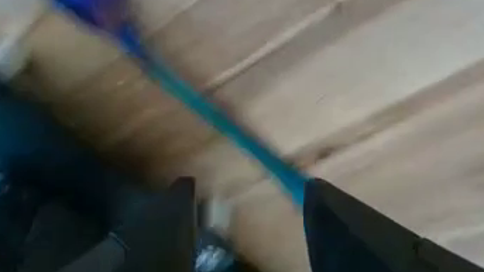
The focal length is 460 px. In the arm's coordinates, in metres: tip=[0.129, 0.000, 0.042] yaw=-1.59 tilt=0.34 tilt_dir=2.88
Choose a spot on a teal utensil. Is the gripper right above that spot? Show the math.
Teal utensil: at (186, 99)
Going straight down, the gripper lands at: (261, 77)
Gap right in the image ≈ -0.026 m
Gap up in the image ≈ -0.011 m
Image right, in the arm's axes = (cos(yaw), sin(yaw)) = (cos(-1.59), sin(-1.59)) = (-0.019, -1.000)
Image up, in the arm's axes = (-sin(yaw), cos(yaw)) = (1.000, -0.019)
Move = gap right * image right + gap up * image up = -0.026 * (-0.019, -1.000) + (-0.011) * (1.000, -0.019) = (-0.011, 0.026) m
New position = tip + move = (0.129, 0.000) + (-0.011, 0.026) = (0.118, 0.026) m
Distance to move = sqrt((-0.011)^2 + 0.026^2) = 0.028 m
Lined up (within 0.02 m)? 0.028 >= 0.02, so no
